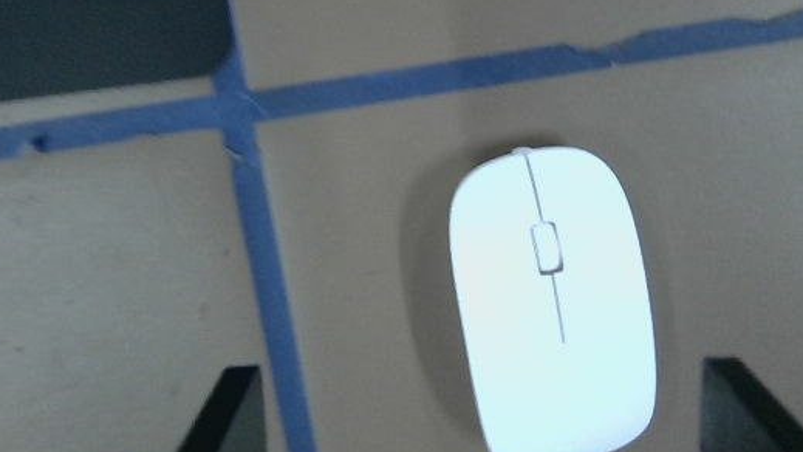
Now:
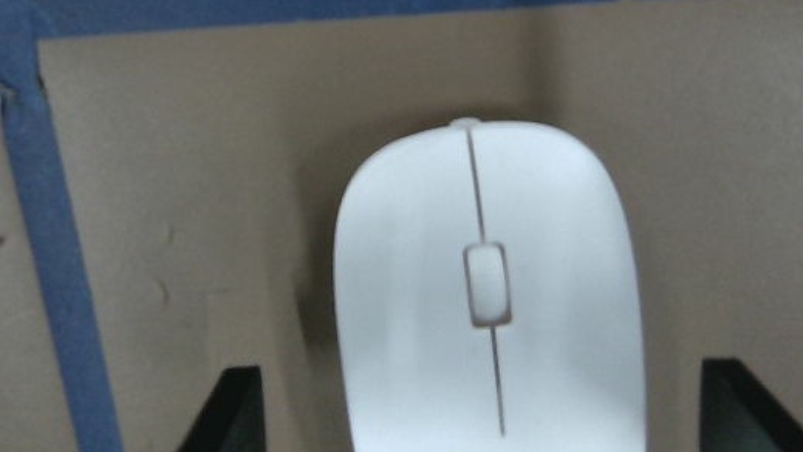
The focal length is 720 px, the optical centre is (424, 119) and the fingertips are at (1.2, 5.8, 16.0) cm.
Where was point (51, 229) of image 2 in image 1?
[261, 242]
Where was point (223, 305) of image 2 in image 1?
[371, 282]
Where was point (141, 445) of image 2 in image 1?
[318, 386]
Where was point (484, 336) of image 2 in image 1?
[547, 279]
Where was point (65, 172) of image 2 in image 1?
[271, 205]
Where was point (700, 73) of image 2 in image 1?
[665, 107]
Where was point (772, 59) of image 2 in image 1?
[709, 94]
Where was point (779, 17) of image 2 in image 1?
[709, 69]
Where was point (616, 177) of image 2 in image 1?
[620, 177]
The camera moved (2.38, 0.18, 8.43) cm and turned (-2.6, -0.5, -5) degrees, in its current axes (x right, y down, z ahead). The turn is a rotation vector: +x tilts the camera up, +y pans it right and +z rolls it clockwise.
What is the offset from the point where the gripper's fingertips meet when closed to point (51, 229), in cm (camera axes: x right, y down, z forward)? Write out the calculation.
In image 1: (261, 242)
Lens distortion: small
With the camera's turn undone = (261, 242) rotated by (2.6, 0.5, 5) degrees = (260, 194)
Shift in x = 260 - 51 = 209 px
Pixels from centre = 260 - 424 = -164 px
Depth = (focal length * move right - pixels from centre * move ahead) / shift = (720 * 2.38 - (-164) * 8.43) / 209 = (1713.6 - (-1382.52)) / 209 = 3096.12 / 209 = 14.8 cm
Right of the camera = (x - centre x) * depth / focal length = (51 - 424) * 14.8 / 720 = -7.7 cm
Down from the camera = (y - centre y) * depth / focal length = (229 - 119) * 14.8 / 720 = 2.3 cm
Offset = (right, down, depth) - fingertips = (-7.7, 2.3, 14.8) - (1.2, 5.8, 16.0) = (-8.9, -3.5, -1.2) cm
Between the fingers? no
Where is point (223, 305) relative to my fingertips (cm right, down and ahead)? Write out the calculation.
In image 1: (371, 282)
Lens distortion: small
With the camera's turn undone = (371, 282) rotated by (2.6, 0.5, 5) degrees = (365, 243)
Shift in x = 365 - 223 = 142 px
Pixels from centre = 365 - 424 = -59 px
Depth = (focal length * move right - pixels from centre * move ahead) / shift = (720 * 2.38 - (-59) * 8.43) / 142 = (1713.6 - (-497.37)) / 142 = 2210.97 / 142 = 15.6 cm
Right of the camera = (x - centre x) * depth / focal length = (223 - 424) * 15.6 / 720 = -4.4 cm
Down from the camera = (y - centre y) * depth / focal length = (305 - 119) * 15.6 / 720 = 4.0 cm
Offset = (right, down, depth) - fingertips = (-4.4, 4.0, 15.6) - (1.2, 5.8, 16.0) = (-5.6, -1.8, -0.4) cm
Between the fingers? no
